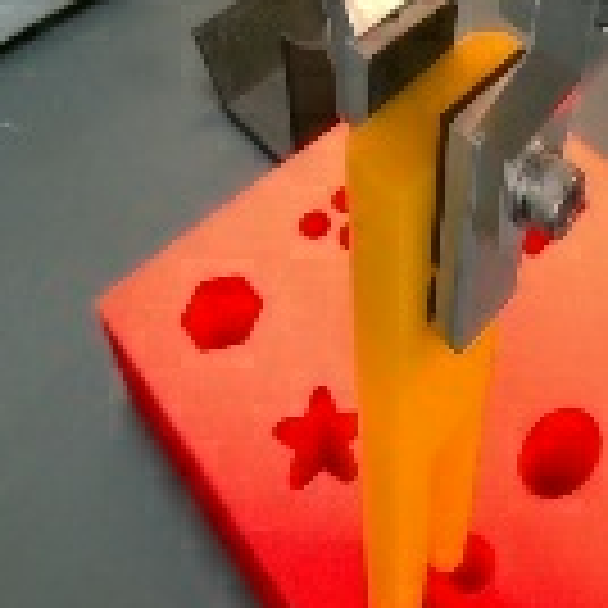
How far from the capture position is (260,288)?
1.077ft

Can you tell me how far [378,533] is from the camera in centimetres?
19.3

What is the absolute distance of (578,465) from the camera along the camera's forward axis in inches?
11.31

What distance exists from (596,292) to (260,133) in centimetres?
23.1

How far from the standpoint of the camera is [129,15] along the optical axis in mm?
557

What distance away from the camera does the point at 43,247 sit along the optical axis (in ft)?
1.419

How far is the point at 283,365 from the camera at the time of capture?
0.304 meters

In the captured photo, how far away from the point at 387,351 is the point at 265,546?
13.0 centimetres

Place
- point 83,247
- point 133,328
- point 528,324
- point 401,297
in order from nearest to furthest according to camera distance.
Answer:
point 401,297 < point 528,324 < point 133,328 < point 83,247

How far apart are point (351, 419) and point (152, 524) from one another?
4.10 inches

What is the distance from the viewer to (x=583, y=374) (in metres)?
0.286

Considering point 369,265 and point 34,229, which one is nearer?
point 369,265

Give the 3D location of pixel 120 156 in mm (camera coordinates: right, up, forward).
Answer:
(-113, 68, 470)

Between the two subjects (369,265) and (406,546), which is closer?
(369,265)

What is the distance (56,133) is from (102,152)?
1.45 inches

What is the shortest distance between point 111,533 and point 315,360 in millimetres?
113

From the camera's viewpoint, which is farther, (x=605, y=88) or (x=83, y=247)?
(x=605, y=88)

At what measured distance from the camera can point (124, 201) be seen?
44.7 cm

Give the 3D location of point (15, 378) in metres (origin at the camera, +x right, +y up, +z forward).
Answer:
(-0.147, -0.030, 0.381)

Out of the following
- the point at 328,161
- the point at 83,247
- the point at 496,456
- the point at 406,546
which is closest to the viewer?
the point at 406,546

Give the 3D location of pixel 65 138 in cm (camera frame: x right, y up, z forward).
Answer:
(-15.0, 7.8, 48.4)

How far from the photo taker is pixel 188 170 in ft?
1.500

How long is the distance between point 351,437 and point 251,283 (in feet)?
0.245
